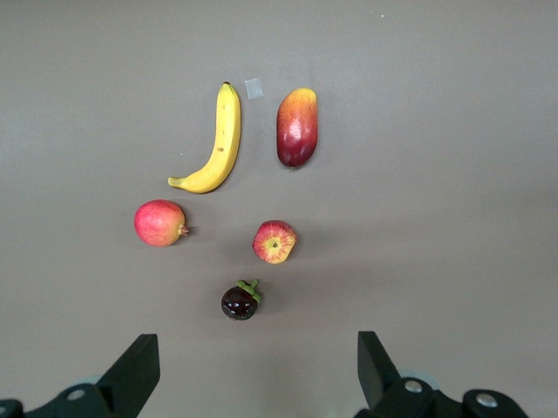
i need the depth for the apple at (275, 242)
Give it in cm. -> I'd say 52.8cm.
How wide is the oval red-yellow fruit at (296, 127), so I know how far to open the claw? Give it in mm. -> About 62mm, judging by the image.
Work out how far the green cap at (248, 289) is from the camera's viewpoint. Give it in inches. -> The green cap at (248, 289) sits about 22.4in away.
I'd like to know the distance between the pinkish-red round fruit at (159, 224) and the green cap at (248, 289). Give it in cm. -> They're about 17.9cm apart.
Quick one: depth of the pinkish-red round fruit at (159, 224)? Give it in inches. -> Looks like 20.6in.
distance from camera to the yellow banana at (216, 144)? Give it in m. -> The camera is 0.532m from the yellow banana at (216, 144).
